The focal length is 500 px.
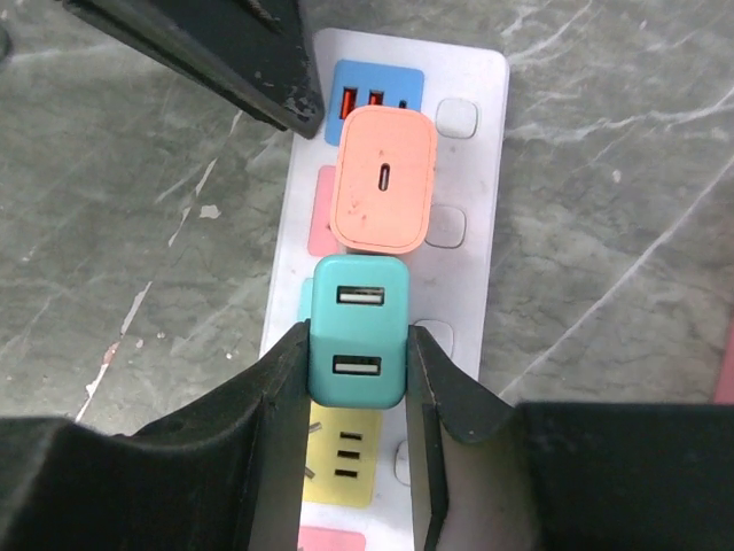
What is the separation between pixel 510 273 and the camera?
0.211 meters

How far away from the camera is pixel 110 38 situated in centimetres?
21.8

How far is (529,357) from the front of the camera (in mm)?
207

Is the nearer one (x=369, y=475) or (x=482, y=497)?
(x=482, y=497)

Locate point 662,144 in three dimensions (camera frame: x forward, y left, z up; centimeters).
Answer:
(22.0, -13.4, 6.0)

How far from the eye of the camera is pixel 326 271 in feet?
0.433

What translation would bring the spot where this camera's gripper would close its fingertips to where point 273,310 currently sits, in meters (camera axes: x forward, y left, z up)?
(0.037, 0.034, 0.005)

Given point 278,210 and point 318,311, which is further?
point 278,210

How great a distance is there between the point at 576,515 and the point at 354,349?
100mm

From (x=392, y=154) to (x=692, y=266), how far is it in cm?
15.5

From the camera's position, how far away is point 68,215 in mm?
209

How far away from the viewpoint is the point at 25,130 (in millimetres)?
213

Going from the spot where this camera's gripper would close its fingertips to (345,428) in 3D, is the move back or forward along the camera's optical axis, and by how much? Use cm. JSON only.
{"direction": "forward", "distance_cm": 1.9}

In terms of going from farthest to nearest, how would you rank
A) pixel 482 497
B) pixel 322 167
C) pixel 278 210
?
1. pixel 278 210
2. pixel 322 167
3. pixel 482 497

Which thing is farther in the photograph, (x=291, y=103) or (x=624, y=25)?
(x=624, y=25)

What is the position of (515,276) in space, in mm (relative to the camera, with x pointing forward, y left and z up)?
(211, -64, 0)

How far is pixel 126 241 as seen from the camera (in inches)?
8.21

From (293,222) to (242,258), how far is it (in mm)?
35

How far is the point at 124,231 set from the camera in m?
0.209

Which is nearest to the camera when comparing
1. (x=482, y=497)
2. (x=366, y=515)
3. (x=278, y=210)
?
(x=482, y=497)

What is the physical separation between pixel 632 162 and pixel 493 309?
9.3 centimetres

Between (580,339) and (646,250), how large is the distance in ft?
0.163

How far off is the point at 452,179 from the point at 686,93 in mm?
130

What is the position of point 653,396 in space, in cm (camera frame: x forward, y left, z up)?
(20.7, -12.2, -5.2)

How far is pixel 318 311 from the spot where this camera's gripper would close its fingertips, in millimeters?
24

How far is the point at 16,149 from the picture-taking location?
0.212 metres

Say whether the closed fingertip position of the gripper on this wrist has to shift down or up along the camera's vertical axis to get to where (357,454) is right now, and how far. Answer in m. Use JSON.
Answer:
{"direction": "down", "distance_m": 0.043}
